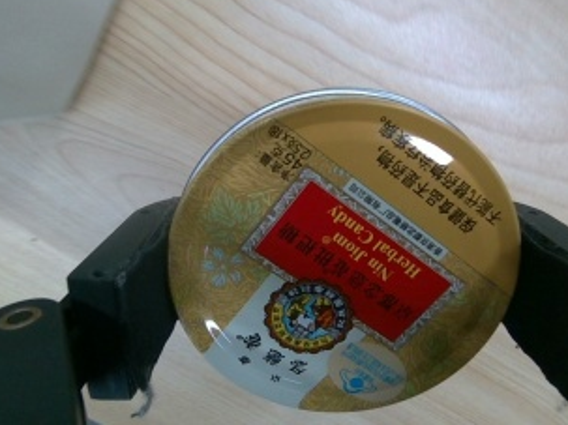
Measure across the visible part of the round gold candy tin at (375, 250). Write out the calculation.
Actual span: about 6.6 cm
Edge pixels: (169, 250), (518, 250)
Span in pixels = 518 - 169 = 349 px
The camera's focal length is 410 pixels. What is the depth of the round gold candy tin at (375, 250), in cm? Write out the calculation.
Depth = focal length * actual span / span in pixels = 410 * 6.6 / 349 = 7.8 cm
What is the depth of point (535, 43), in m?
0.16
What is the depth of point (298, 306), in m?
0.08
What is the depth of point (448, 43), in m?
0.16
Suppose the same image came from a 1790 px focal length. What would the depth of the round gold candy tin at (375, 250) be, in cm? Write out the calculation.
Depth = focal length * actual span / span in pixels = 1790 * 6.6 / 349 = 33.9 cm
